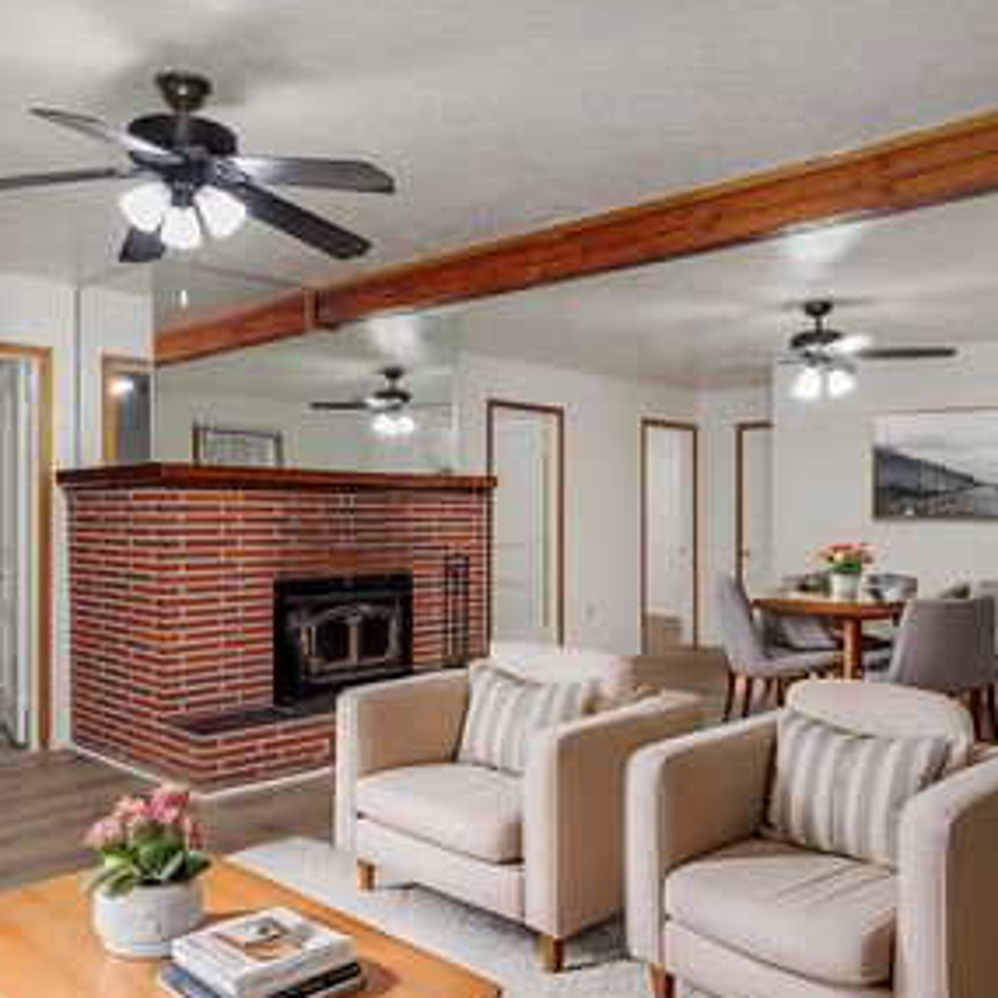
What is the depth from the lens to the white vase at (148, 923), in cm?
203.9
